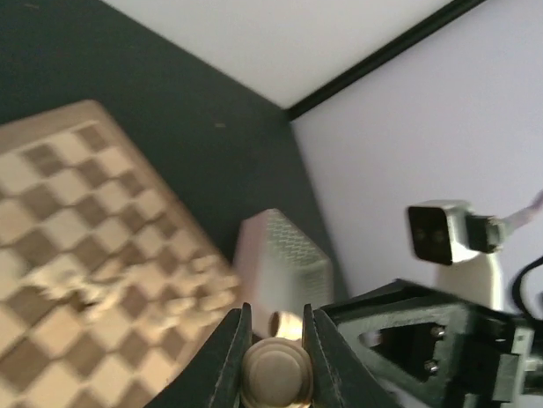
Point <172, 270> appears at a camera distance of 37.3 cm.
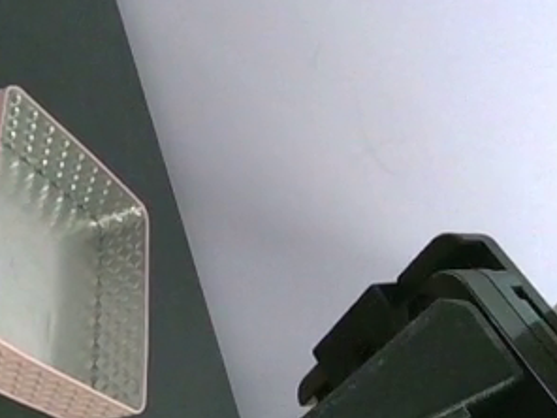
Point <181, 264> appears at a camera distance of 74.1 cm.
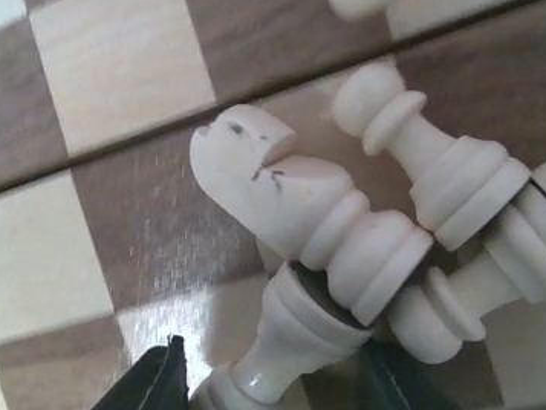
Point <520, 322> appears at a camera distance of 9.3 cm.
